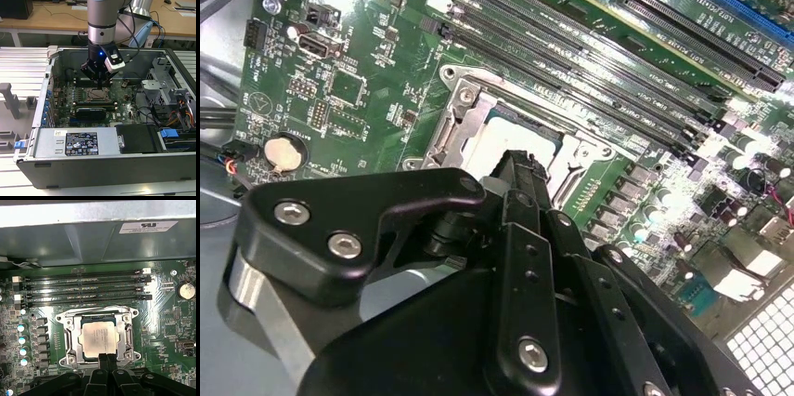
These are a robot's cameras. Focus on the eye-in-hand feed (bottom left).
1. How far is the cpu cover located at <125, 339> away from the green motherboard located at <165, 320>? Give it in cm.
5.7cm
2. The cpu cover located at <125, 339> — depth? Give it in cm.
20.3cm
3. Width of the round coin battery located at <185, 290> please. Give it in cm.
2.3cm
